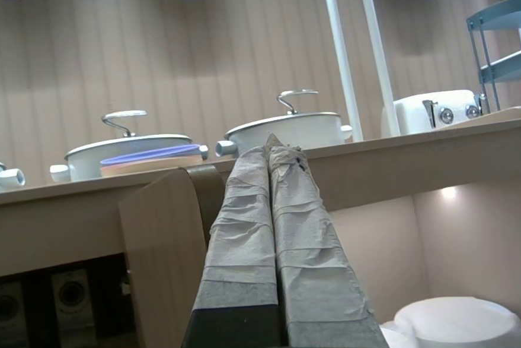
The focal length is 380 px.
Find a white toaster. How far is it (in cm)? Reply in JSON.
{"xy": [433, 110], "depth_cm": 122.8}
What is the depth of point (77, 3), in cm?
123.6
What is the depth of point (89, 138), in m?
1.206
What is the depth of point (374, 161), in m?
0.689
